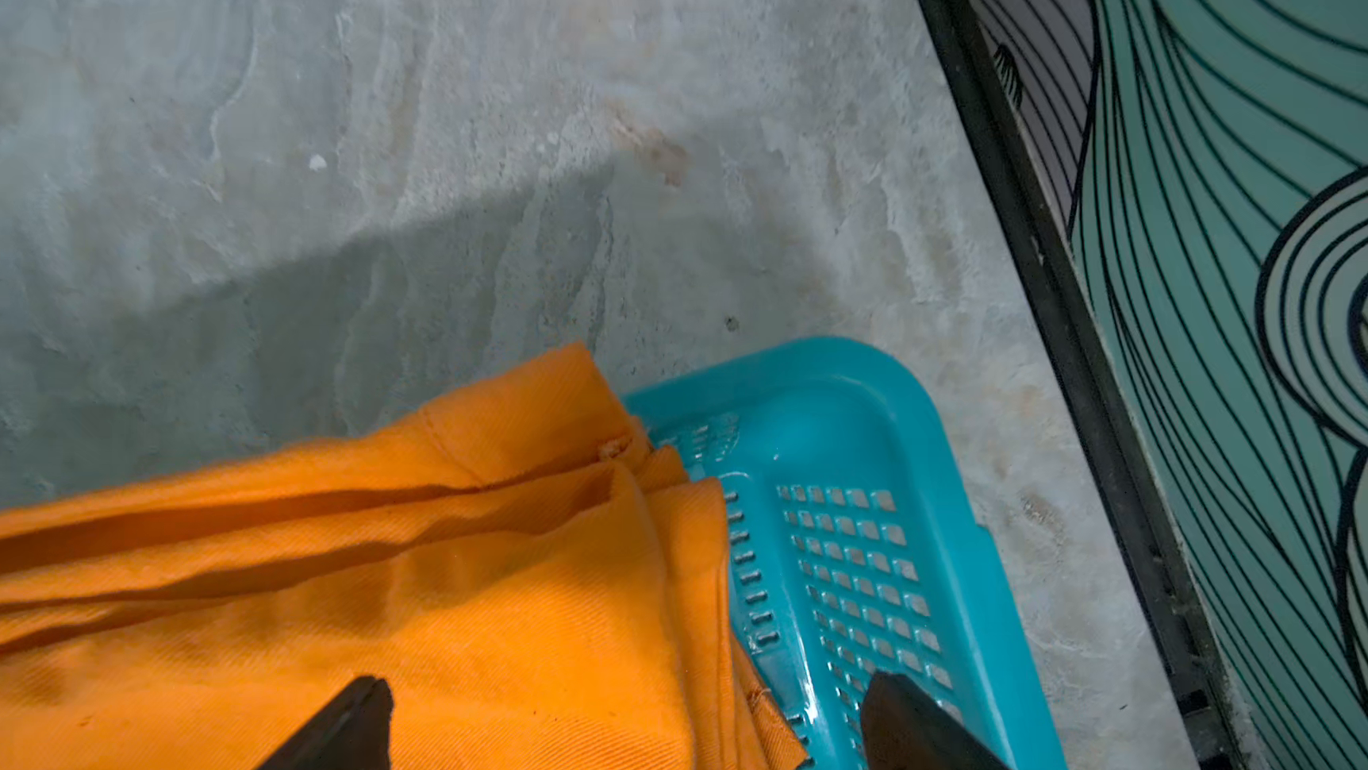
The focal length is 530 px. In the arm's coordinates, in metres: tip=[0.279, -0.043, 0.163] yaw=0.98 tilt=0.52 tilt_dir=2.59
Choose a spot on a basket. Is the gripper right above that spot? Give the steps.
Basket: pixel (869, 583)
Going straight down, the gripper lands at: (622, 536)
Offset right in the picture ≈ 0.091 m
Offset up in the picture ≈ -0.004 m
Picture right, in the arm's axes = (cos(yaw), sin(yaw)) = (cos(0.98), sin(0.98)) = (0.557, 0.830)
Picture up, in the arm's axes = (-sin(yaw), cos(yaw)) = (-0.830, 0.557)
Move = offset right * picture right + offset up * picture up = 0.091 * (0.557, 0.830) + (-0.004) * (-0.830, 0.557) = (0.054, 0.073) m
Target = tip + move = (0.279, -0.043) + (0.054, 0.073) = (0.333, 0.030) m
Length of the move = sqrt(0.054^2 + 0.073^2) = 0.091 m
Lined up (within 0.02 m)? 0.091 >= 0.02, so no
